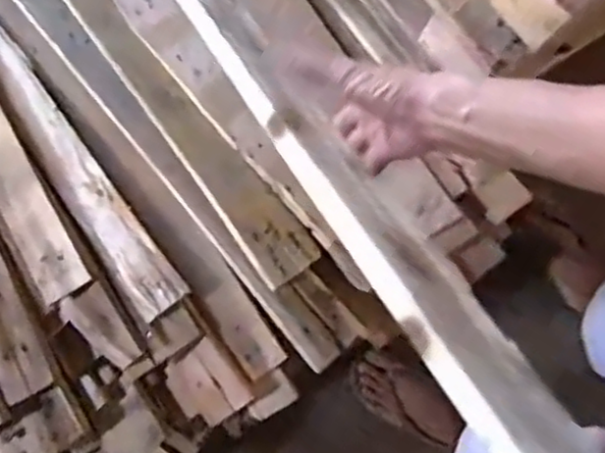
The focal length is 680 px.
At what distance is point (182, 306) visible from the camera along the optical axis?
0.933 meters

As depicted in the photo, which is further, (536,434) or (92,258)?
(92,258)

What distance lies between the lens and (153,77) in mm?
965

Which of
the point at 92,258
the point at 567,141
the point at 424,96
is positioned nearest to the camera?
the point at 567,141

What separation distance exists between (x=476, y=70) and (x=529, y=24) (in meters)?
0.069

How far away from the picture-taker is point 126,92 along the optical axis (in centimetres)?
95.4

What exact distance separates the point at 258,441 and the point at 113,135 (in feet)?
2.207

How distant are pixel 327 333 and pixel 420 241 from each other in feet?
1.471

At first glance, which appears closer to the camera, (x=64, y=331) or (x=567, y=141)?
(x=567, y=141)

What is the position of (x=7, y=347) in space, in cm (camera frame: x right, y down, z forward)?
(-40.5, 16.6, 89.7)

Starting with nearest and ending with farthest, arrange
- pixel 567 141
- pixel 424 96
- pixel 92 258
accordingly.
pixel 567 141
pixel 424 96
pixel 92 258

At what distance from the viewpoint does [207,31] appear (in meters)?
0.642

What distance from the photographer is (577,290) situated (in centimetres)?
121.7

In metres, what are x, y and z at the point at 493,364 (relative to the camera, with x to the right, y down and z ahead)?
(0.121, 0.088, 0.479)

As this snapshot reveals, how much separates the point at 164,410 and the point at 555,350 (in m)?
0.577

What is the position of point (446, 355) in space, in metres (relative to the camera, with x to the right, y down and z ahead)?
(0.086, 0.078, 0.451)

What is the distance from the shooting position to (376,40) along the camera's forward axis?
2.866ft

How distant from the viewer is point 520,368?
1.625 feet

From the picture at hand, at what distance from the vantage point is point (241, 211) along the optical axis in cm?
94.1

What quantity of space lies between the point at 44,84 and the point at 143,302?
1.180ft

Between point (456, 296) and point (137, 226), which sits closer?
point (456, 296)

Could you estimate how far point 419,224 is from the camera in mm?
940

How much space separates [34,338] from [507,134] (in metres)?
0.693
